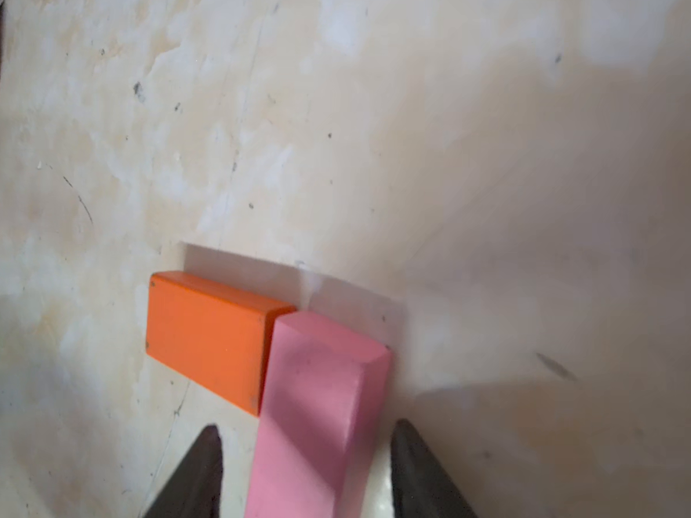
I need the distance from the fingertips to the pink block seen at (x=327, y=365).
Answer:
Something like 22mm.
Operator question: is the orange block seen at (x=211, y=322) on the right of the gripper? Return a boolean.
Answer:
false
